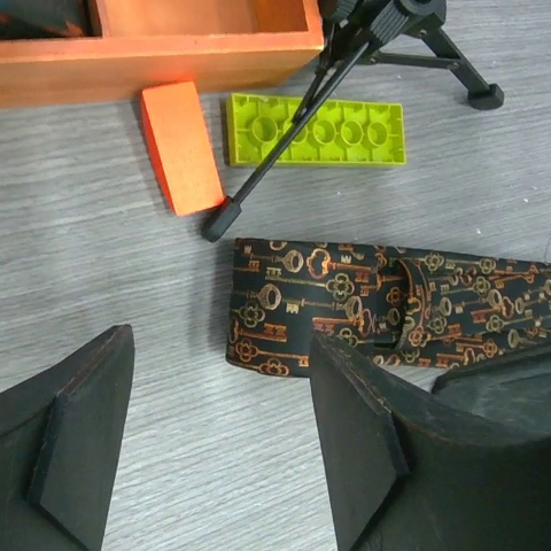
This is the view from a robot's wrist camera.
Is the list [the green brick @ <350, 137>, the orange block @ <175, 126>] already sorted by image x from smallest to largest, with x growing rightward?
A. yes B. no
B
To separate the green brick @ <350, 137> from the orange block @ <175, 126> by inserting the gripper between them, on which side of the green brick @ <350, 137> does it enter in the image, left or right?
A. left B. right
A
